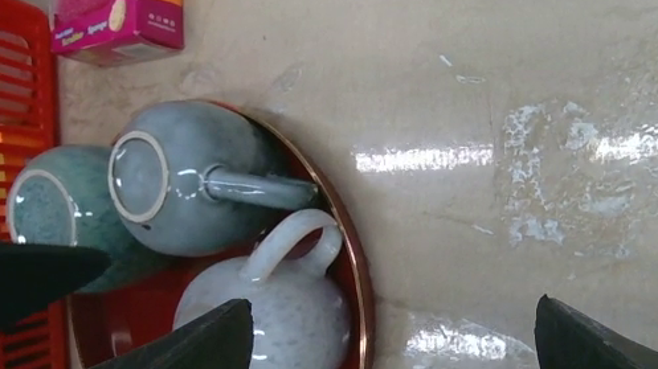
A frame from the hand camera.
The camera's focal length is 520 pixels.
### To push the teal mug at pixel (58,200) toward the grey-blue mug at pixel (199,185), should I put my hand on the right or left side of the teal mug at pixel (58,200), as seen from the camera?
left

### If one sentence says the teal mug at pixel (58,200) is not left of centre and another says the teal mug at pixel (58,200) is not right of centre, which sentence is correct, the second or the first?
the second

